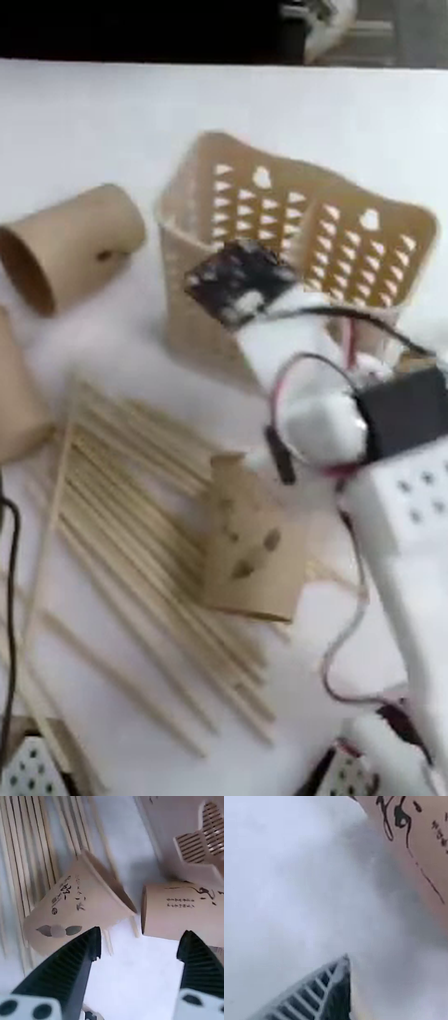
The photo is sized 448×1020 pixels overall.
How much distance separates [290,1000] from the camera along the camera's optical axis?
104 mm

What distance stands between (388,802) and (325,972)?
0.195 feet

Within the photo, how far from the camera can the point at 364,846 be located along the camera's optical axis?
0.604 ft

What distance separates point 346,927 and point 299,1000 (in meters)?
0.072

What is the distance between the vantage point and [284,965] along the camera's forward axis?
171 mm

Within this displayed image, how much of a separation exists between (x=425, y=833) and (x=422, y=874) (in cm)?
1.4

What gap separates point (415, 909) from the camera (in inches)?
6.70

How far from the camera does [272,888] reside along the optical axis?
0.184 metres

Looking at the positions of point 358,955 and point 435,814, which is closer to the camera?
point 435,814

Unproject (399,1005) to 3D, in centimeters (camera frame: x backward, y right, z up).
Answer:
(-15.9, 2.4, -3.6)

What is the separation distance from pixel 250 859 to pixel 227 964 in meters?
0.047

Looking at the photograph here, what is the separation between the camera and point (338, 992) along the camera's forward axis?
0.113m

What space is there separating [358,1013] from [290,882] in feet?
0.205

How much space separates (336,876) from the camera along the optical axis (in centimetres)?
18.1

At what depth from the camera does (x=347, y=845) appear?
0.609 ft

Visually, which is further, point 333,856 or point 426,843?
point 333,856

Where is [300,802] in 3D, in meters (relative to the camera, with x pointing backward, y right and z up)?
(-0.198, -0.017, 0.049)

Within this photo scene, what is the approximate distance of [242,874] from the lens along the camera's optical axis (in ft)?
0.619

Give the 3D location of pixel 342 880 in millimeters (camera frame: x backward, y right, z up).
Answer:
(-180, 3, 12)

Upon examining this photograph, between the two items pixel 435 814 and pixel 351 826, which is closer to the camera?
pixel 435 814

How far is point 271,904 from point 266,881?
1.1 centimetres
